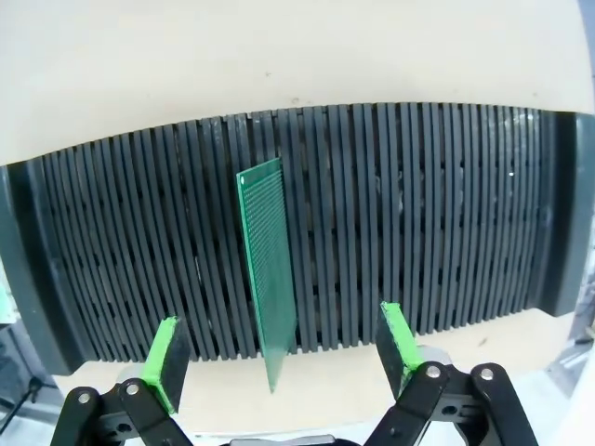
What's the range from the camera to the surface at x=413, y=116? (in inches) Just the number.
8.0
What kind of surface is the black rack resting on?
It rests on a pale, cream-coloured tabletop.
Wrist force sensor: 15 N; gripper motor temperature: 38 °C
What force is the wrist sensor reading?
15 N
Report the depth value at the surface at x=322, y=242. (in inches) Just the number.
8.9
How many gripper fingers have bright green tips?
Two
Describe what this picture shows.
A robot gripper with two fingers is positioned near a thin green board standing upright in a black slotted rack.
Camera-to-spot at x=268, y=279 range? (in inches) Just the number.
7.2
